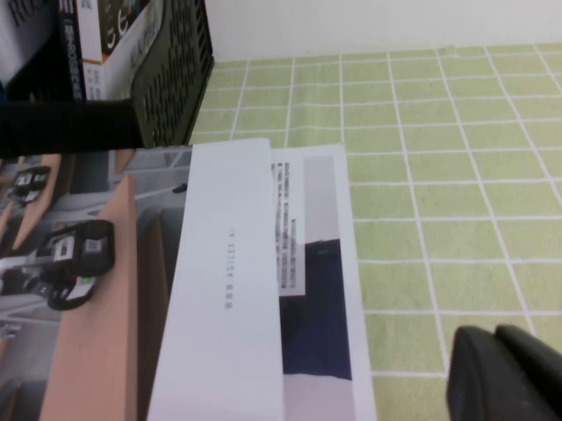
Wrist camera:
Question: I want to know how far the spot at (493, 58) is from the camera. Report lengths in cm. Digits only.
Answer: 49.3

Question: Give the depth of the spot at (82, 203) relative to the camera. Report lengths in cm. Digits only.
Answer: 25.5

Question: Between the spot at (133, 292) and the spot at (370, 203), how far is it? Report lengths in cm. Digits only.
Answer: 19.4

